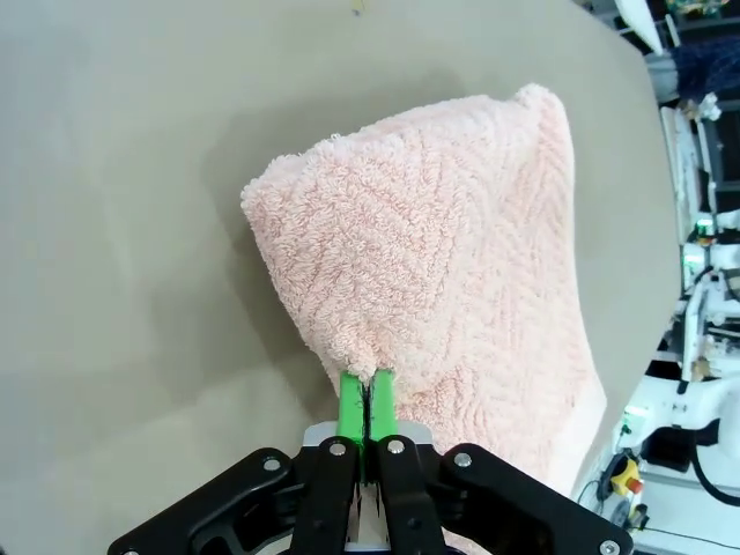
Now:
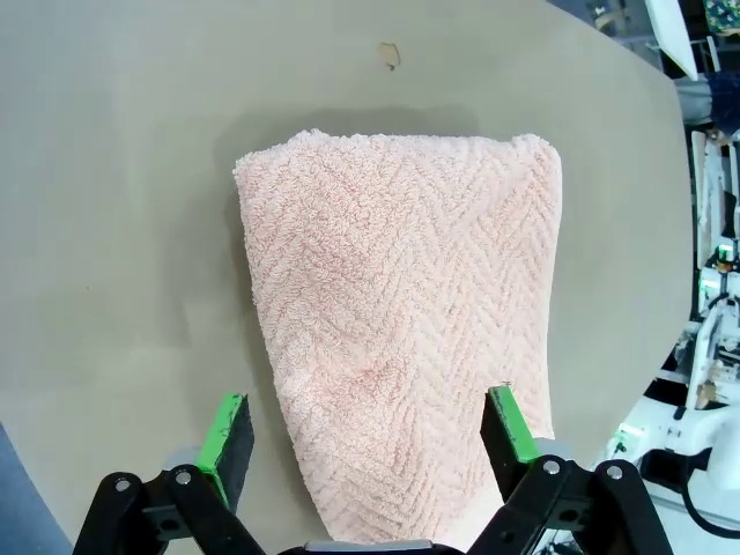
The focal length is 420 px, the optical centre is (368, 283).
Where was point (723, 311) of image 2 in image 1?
[707, 286]
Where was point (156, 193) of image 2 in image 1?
[94, 142]
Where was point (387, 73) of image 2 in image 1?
[356, 22]
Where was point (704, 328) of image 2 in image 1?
[692, 305]
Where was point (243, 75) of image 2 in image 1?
[194, 15]
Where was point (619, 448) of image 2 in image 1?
[624, 430]
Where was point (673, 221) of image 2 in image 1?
[657, 191]
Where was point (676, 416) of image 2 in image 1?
[680, 391]
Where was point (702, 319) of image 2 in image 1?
[688, 297]
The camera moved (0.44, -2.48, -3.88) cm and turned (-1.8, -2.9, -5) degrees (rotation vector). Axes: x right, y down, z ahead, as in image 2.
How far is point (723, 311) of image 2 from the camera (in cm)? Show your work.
In image 1: (707, 286)
Lens distortion: too large to triangulate
Estimated depth ~ 197.5 cm
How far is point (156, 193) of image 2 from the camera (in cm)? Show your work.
In image 1: (94, 142)
Lens distortion: too large to triangulate
Estimated depth ~ 16.9 cm
